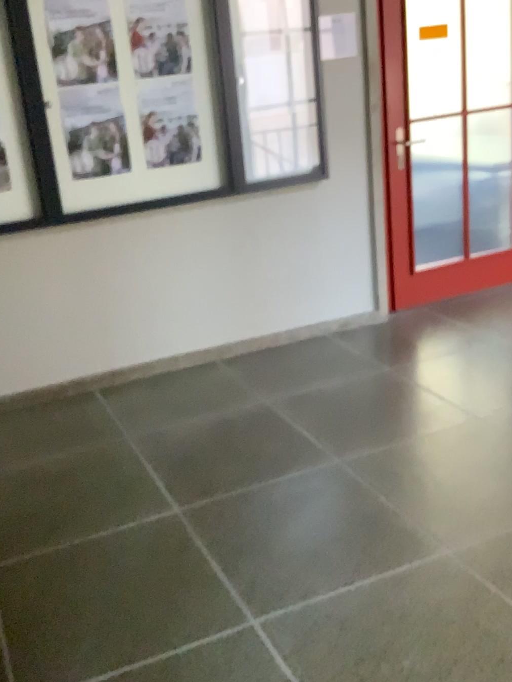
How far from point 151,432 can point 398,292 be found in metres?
1.94

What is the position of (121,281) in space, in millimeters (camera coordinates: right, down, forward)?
(-689, -307, 4145)

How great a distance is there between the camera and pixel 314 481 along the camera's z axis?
311 centimetres

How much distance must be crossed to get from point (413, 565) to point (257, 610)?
0.51 metres

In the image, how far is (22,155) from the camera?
12.3 ft

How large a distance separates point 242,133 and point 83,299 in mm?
1180

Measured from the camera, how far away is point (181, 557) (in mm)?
2727

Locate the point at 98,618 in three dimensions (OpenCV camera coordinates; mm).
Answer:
(-469, 823, 2460)

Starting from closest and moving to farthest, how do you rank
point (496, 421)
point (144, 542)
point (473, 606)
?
point (473, 606) → point (144, 542) → point (496, 421)

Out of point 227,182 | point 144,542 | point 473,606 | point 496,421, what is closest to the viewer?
point 473,606

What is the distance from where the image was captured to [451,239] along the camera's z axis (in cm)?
501

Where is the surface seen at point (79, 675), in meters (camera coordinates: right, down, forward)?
(-0.48, 0.90, 2.24)

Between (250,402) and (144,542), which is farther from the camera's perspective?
(250,402)

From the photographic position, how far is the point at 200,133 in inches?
161

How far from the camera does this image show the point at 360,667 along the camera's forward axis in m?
2.19

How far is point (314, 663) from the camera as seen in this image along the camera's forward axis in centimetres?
222

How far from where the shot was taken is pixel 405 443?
10.9ft

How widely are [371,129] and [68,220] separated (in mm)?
1752

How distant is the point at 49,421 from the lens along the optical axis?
3792 mm

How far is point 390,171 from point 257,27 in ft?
3.73

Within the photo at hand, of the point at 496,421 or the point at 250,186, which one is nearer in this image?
the point at 496,421

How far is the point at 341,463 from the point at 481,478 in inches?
20.8

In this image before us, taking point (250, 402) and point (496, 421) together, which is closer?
point (496, 421)
